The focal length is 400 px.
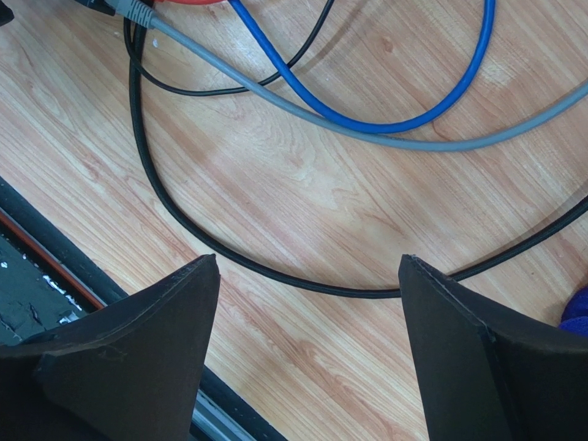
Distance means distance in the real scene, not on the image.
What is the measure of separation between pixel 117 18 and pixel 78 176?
0.114 meters

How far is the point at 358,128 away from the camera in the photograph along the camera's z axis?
24.4 centimetres

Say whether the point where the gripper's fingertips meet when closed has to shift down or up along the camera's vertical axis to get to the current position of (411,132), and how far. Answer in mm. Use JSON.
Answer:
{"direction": "up", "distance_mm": 72}

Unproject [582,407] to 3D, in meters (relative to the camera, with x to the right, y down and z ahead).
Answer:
(0.039, 0.025, 0.052)

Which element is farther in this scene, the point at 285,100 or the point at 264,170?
the point at 264,170

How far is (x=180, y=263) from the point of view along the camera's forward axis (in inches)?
11.78

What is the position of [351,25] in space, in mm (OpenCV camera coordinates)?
(35, -117, 235)

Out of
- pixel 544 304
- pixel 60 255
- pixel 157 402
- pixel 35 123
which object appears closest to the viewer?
pixel 157 402

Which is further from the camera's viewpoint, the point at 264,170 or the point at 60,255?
the point at 60,255

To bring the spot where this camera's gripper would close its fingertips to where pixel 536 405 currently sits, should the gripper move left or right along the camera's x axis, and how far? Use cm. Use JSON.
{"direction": "right", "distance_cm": 3.1}

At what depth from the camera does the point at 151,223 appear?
0.967 feet

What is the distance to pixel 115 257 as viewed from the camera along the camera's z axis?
30.8 centimetres

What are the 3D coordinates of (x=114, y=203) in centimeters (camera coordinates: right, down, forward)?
(-13.2, -1.3, 29.6)

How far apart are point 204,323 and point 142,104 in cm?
19.4

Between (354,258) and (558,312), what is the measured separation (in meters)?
0.142

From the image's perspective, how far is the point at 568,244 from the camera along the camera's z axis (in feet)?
0.804

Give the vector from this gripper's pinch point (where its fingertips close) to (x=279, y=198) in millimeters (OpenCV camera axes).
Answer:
(-15, -32, 122)

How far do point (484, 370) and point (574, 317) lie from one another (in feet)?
0.734

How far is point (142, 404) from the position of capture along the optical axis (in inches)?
3.36

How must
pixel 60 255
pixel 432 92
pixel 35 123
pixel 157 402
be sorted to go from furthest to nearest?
pixel 60 255, pixel 35 123, pixel 432 92, pixel 157 402

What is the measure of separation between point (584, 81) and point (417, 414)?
0.253m

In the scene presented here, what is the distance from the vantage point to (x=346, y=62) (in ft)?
0.791

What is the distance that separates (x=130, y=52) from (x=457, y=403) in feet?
0.877

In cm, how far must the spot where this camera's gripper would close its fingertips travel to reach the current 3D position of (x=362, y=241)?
12.7

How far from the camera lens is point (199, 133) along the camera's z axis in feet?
0.886

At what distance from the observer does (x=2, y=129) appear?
0.296 m

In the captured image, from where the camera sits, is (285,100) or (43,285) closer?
(285,100)
